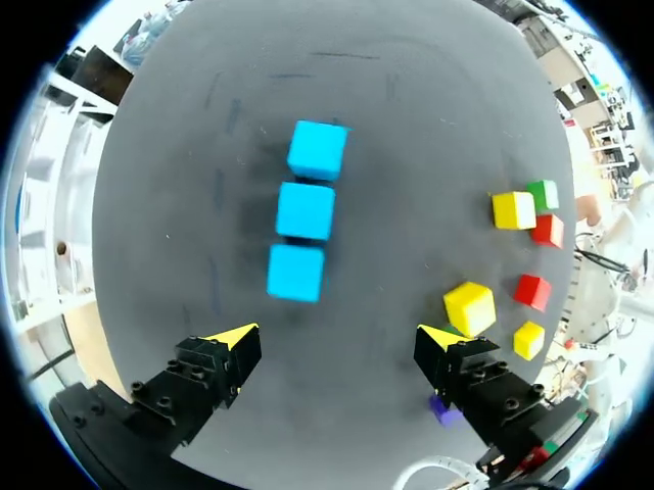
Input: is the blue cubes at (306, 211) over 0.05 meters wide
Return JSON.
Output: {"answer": false}
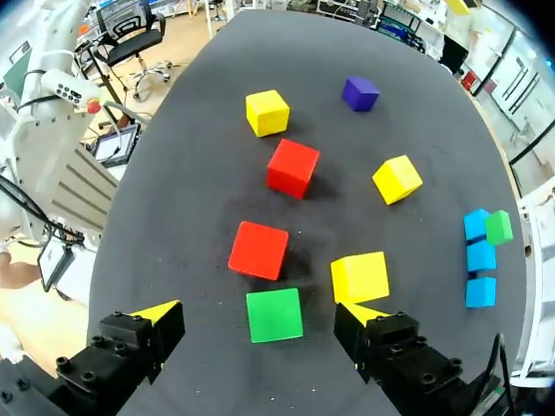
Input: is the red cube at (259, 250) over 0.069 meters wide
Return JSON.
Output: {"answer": false}
